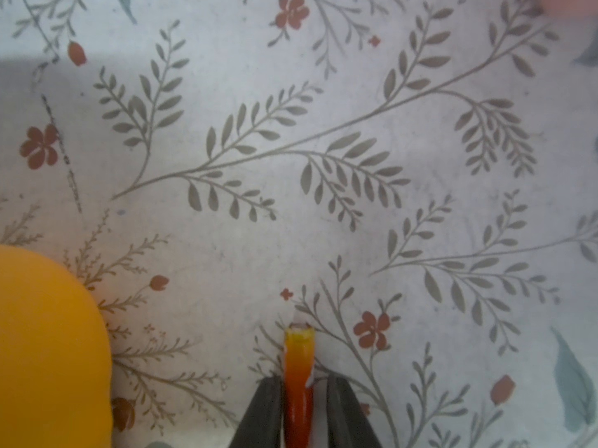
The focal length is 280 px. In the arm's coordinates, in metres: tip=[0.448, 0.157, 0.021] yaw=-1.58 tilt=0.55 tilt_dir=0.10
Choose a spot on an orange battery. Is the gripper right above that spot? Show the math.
Orange battery: at (299, 334)
Where the gripper would land: (305, 395)
Error right in the picture ≈ -0.002 m
Error up in the picture ≈ 0.020 m
Picture right, in the arm's axes = (cos(yaw), sin(yaw)) = (cos(-1.58), sin(-1.58)) = (-0.009, -1.000)
Picture up, in the arm's axes = (-sin(yaw), cos(yaw)) = (1.000, -0.009)
Move = error right × picture right + error up × picture up = -0.002 × (-0.009, -1.000) + 0.020 × (1.000, -0.009) = (0.020, 0.002) m
Target = tip + move = (0.448, 0.157) + (0.020, 0.002) = (0.468, 0.159) m
Length of the move = √(0.020² + 0.002²) = 0.02010 m
Lined up (within 0.02 m)? 0.02010 ≥ 0.02, so no
